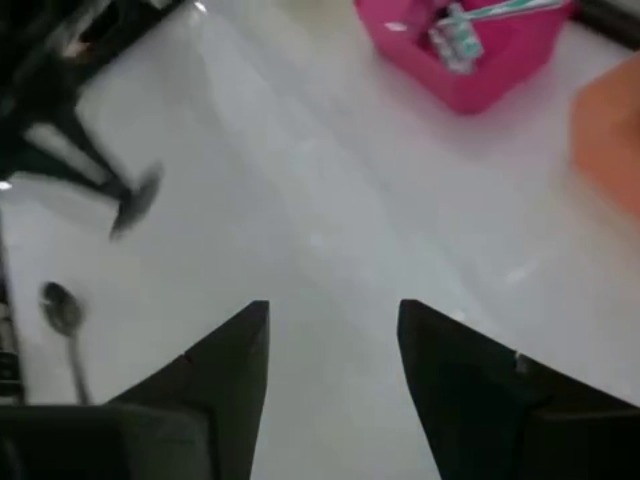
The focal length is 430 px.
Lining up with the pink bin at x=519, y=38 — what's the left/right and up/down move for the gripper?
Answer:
right by 7.1 inches / up by 3.6 inches
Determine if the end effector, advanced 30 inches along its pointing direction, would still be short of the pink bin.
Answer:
nope
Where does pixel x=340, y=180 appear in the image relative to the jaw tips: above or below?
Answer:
above
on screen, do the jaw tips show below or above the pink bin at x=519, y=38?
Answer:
below
